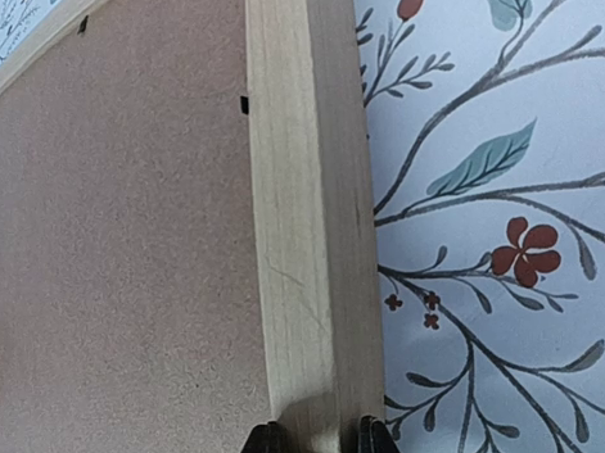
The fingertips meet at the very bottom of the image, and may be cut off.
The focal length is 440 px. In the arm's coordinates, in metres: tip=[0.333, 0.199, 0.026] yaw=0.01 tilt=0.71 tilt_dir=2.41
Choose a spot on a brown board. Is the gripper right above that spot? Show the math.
Brown board: pixel (108, 239)
Where the gripper would land: (320, 442)
Gap right in the picture ≈ -0.092 m
Gap up in the picture ≈ 0.048 m
Picture right, in the arm's axes = (cos(yaw), sin(yaw)) = (cos(0.01), sin(0.01)) = (1.000, 0.010)
Picture up, in the arm's axes = (-sin(yaw), cos(yaw)) = (-0.010, 1.000)
Move = gap right × picture right + gap up × picture up = -0.092 × (1.000, 0.010) + 0.048 × (-0.010, 1.000) = (-0.092, 0.047) m
Target = tip + move = (0.333, 0.199) + (-0.092, 0.047) = (0.241, 0.246) m
Distance to move = √((-0.092)² + 0.047²) = 0.103 m
Lined up (within 0.02 m)? 0.103 ≥ 0.02, so no
